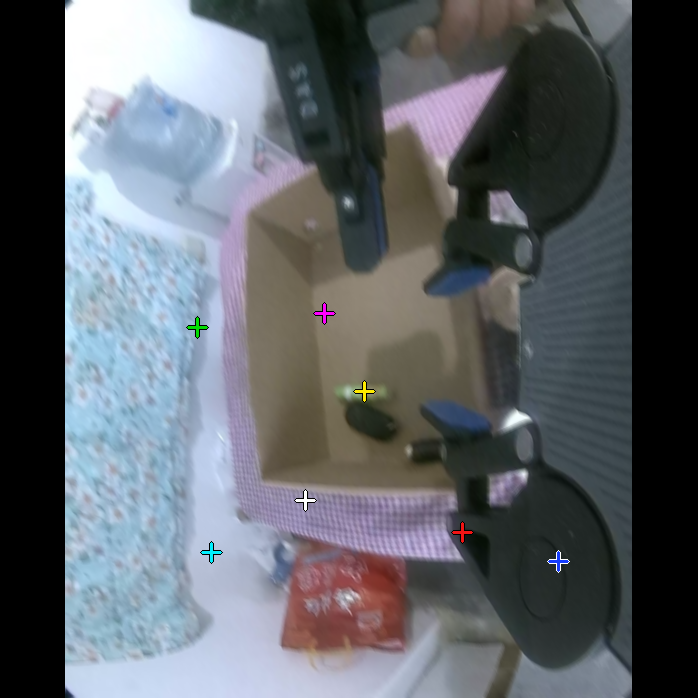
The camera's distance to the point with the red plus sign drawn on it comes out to 3.2 inches.
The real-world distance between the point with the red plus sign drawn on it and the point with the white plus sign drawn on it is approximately 14.2 inches.
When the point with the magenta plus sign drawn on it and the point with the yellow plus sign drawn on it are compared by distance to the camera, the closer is the point with the yellow plus sign drawn on it.
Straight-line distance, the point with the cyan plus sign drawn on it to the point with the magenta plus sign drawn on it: 32.8 inches.
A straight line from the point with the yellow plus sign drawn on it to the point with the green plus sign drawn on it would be 31.0 inches long.
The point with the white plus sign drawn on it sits 15.7 inches from the camera.
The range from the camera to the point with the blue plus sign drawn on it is 1.7 inches.
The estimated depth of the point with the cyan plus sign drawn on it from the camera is 30.5 inches.
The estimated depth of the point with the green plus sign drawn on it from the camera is 37.6 inches.
